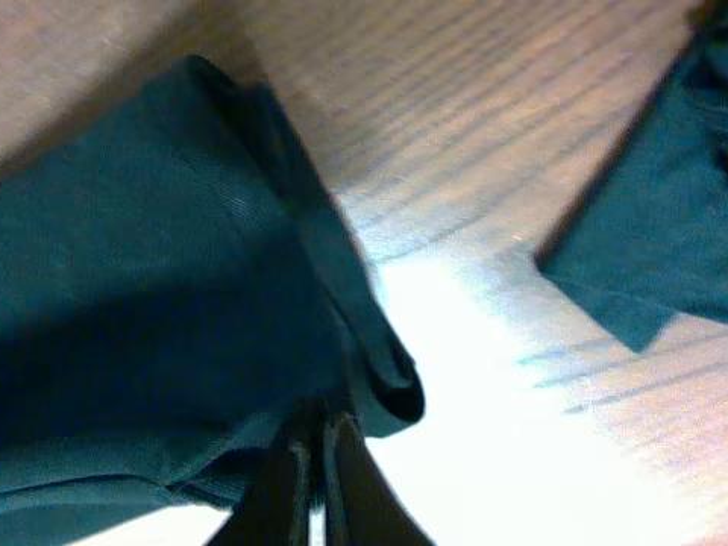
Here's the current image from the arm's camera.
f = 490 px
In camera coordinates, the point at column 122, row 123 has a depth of 151 mm.
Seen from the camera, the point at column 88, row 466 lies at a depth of 181 mm.
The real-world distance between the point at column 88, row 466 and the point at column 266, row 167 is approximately 135 mm.
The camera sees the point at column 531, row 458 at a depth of 222 mm.
